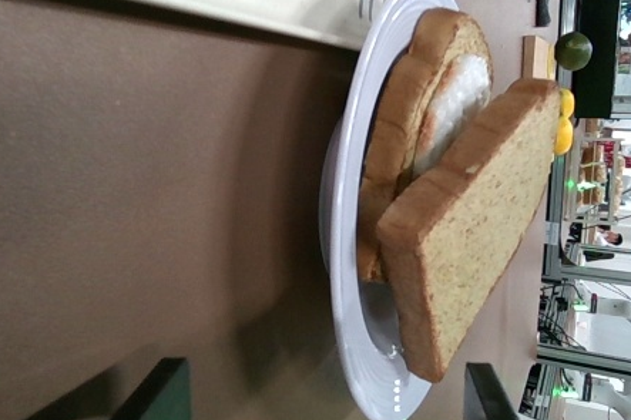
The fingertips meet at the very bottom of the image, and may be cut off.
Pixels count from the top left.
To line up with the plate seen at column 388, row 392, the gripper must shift right.
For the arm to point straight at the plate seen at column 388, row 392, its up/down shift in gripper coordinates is 0.038 m down.
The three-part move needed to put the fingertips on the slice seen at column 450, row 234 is 0.047 m to the right, 0.039 m up and 0.068 m forward.
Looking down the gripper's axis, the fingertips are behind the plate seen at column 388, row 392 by 0.087 m.
